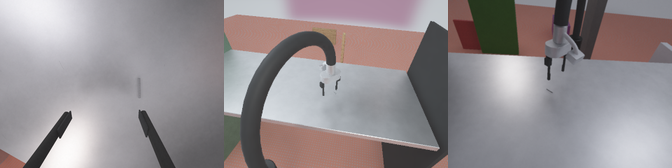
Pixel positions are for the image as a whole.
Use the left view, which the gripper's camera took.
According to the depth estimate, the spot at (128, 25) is 14 centimeters from the camera.
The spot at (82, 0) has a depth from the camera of 13 centimeters.
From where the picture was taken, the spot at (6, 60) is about 15 centimeters away.
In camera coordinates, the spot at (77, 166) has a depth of 20 centimeters.
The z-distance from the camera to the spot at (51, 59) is 15 centimeters.
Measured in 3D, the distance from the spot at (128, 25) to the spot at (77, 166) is 25 centimeters.
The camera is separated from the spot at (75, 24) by 14 centimeters.
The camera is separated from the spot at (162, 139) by 19 centimeters.
